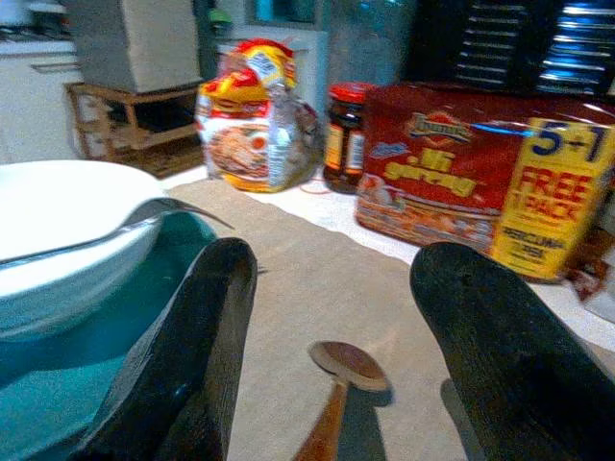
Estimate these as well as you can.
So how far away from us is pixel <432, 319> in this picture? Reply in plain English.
The distance between the lens and pixel <432, 319> is 0.091 metres.
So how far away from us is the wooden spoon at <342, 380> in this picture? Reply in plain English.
The distance between the lens and the wooden spoon at <342, 380> is 0.211 metres.
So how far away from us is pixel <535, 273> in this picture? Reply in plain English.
The distance between the lens and pixel <535, 273> is 0.294 metres.
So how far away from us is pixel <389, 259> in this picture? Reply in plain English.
The distance between the lens and pixel <389, 259> is 0.319 metres.
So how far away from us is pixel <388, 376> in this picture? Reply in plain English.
The distance between the lens and pixel <388, 376> is 0.215 metres.
